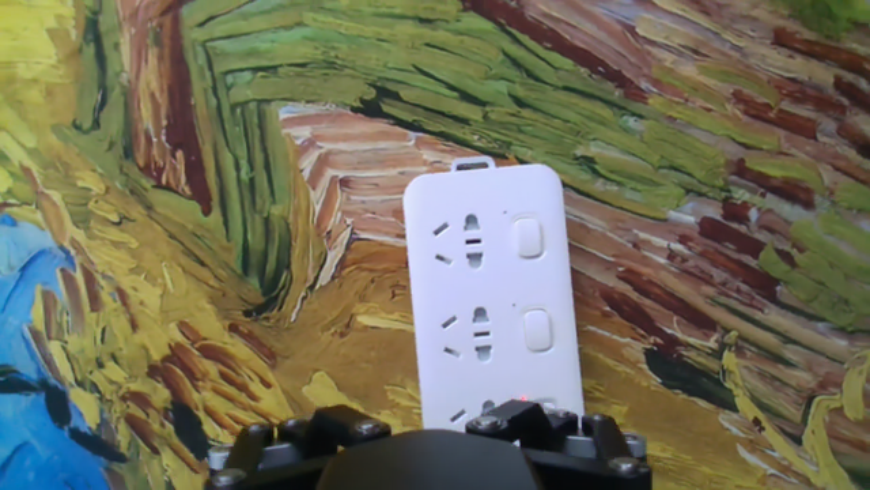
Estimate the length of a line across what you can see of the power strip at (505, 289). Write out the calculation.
True span ≈ 7.0 cm
Edge pixels: (413, 298), (570, 283)
Span in the image = sqrt((570 - 413)^2 + (298 - 283)^2) = 158 px
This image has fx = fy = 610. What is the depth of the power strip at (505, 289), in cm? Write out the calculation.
Depth = focal length * true span / span in the image = 610 * 7.0 / 158 = 27.0 cm
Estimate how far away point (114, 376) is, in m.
0.292
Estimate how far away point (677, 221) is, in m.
0.307
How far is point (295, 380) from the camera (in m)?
0.295
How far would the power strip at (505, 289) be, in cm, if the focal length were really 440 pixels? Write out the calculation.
Depth = focal length * true span / span in the image = 440 * 7.0 / 158 = 19.5 cm
